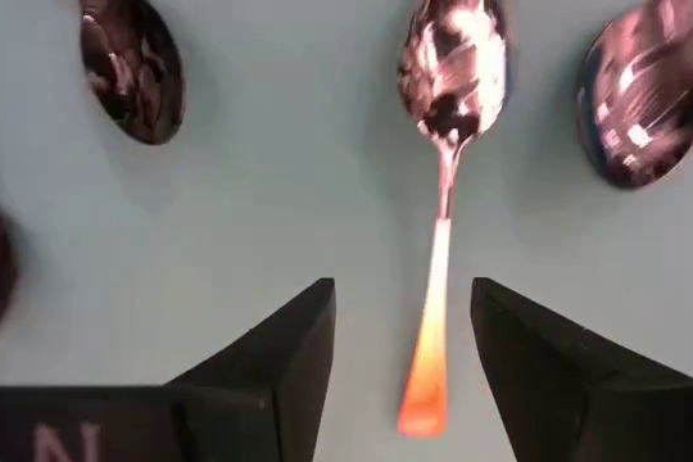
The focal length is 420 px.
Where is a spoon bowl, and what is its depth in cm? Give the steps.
Pixel: (132, 62)
Opposite edges: (86, 72), (182, 72)
Size in pixels = 182 - 86 = 96 px
True size ~ 2.8 cm
Distance = focal length * true size / size in pixels = 420 * 2.8 / 96 = 12.2 cm
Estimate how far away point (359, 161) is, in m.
0.146
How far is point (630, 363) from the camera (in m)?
0.065
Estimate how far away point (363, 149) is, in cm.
14.4
